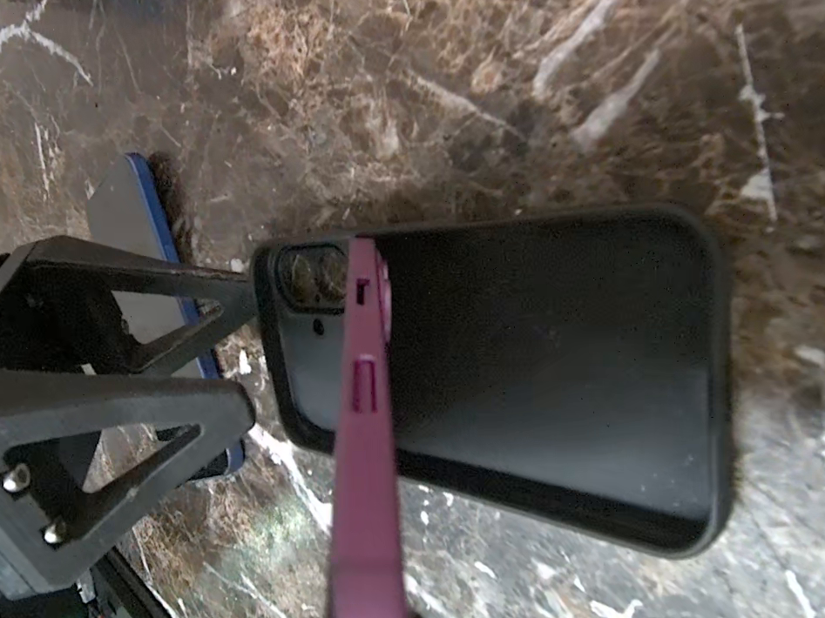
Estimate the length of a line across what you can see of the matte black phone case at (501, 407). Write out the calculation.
Real size ≈ 7.0 cm
Endpoints: (486, 224), (510, 507)
Apparent size = √((510 − 486)² + (507 − 224)²) = 284 px
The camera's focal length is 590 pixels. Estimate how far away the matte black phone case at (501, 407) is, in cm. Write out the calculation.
Depth = focal length × real size ÷ apparent size = 590 × 7.0 ÷ 284 = 14.5 cm
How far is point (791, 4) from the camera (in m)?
0.105
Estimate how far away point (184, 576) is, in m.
0.337
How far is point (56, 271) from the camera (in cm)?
20.6
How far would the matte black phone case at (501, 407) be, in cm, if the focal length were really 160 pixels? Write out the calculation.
Depth = focal length × real size ÷ apparent size = 160 × 7.0 ÷ 284 = 3.9 cm
